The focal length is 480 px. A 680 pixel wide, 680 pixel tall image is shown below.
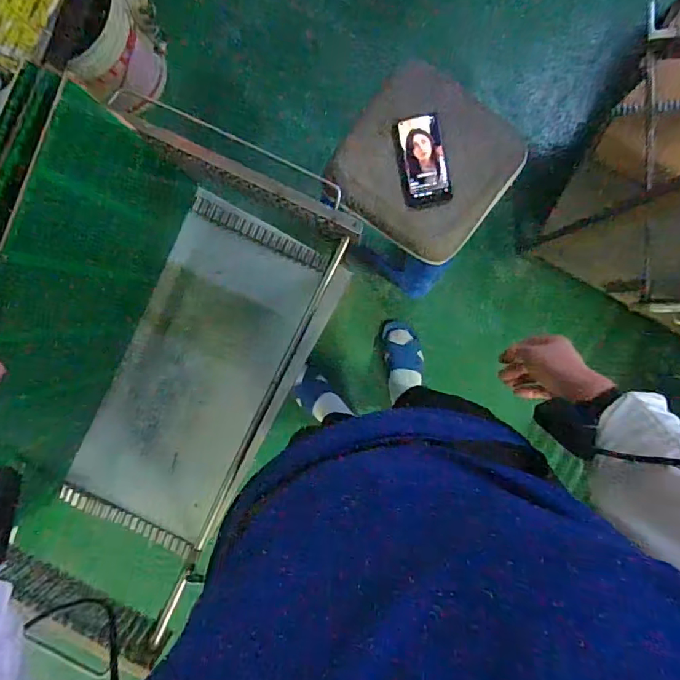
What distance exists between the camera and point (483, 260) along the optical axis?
135.0cm

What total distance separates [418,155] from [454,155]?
6.8 centimetres

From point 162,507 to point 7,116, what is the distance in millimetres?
685

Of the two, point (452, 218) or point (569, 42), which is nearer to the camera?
point (452, 218)

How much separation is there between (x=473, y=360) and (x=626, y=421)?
3.168ft

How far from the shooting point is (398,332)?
4.394 feet

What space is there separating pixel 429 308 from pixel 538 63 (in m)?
0.75

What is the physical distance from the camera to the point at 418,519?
345 millimetres

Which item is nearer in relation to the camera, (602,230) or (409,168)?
(409,168)

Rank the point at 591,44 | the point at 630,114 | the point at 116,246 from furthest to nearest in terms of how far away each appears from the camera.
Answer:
the point at 591,44 → the point at 630,114 → the point at 116,246

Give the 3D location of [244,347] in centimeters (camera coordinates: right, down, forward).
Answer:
(-17.6, 1.3, 88.4)

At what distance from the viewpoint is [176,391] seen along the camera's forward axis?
88.3 centimetres

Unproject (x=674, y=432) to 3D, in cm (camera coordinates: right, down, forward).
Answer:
(27.1, 7.5, 40.3)

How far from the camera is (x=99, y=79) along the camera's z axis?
1.04 m

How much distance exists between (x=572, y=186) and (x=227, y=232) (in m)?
0.89

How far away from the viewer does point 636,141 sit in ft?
3.52

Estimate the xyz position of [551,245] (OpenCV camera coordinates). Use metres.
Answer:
(0.564, -0.255, 1.303)

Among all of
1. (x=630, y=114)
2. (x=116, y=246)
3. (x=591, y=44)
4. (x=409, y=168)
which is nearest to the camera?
(x=116, y=246)

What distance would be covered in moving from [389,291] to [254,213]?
56.2 centimetres

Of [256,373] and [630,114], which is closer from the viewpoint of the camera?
[256,373]

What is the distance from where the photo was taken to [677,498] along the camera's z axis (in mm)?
353

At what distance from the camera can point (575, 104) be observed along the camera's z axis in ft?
4.37

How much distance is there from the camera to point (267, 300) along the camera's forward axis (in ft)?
2.85
